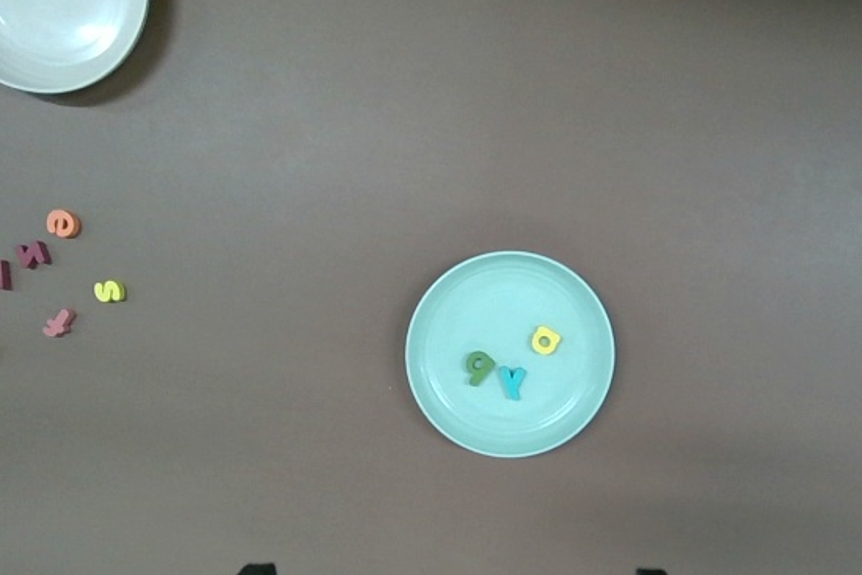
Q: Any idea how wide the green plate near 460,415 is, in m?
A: roughly 0.20 m
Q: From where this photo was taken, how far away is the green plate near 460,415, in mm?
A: roughly 603 mm
